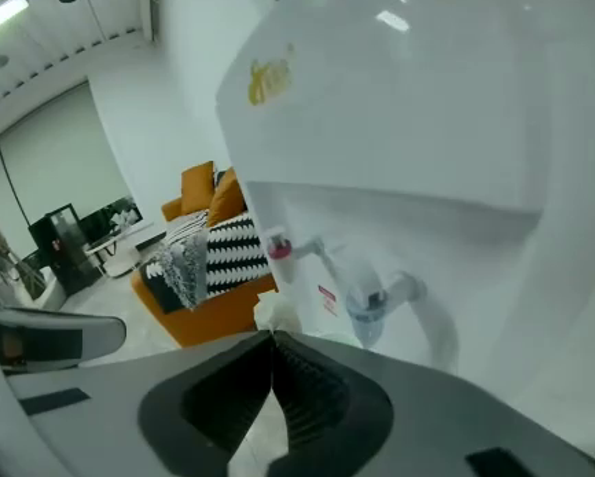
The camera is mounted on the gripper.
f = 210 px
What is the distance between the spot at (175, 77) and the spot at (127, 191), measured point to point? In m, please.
Approx. 1.61 m
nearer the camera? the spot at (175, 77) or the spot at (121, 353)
The spot at (121, 353)
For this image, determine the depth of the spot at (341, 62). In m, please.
Approx. 0.07 m
